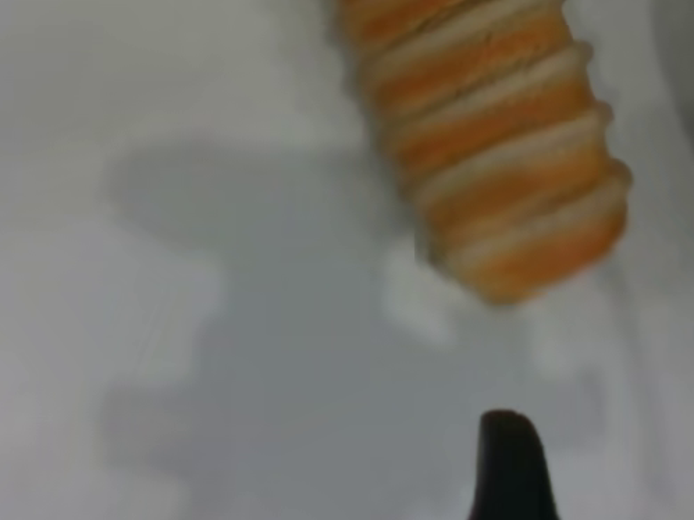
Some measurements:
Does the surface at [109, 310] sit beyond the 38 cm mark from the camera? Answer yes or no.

no

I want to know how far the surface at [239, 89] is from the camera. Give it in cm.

26.2 cm

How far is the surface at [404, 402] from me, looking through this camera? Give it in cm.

26.6 cm

